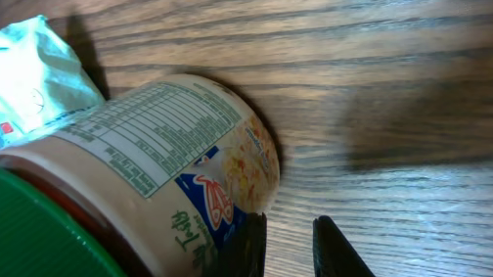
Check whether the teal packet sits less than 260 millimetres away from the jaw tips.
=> yes
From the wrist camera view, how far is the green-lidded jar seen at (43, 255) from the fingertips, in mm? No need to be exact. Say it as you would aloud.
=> fifty-nine millimetres
